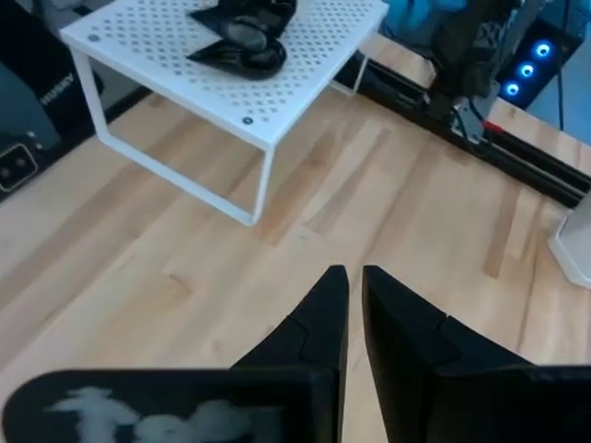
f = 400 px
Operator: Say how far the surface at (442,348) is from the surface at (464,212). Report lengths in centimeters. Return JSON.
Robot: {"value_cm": 54.5}
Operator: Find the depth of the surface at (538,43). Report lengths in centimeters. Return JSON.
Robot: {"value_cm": 177.6}
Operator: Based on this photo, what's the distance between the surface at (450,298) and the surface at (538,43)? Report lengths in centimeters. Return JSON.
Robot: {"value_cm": 185.5}
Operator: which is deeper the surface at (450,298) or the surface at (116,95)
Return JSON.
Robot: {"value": "surface at (116,95)"}
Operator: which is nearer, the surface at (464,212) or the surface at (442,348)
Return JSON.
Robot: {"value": "surface at (442,348)"}
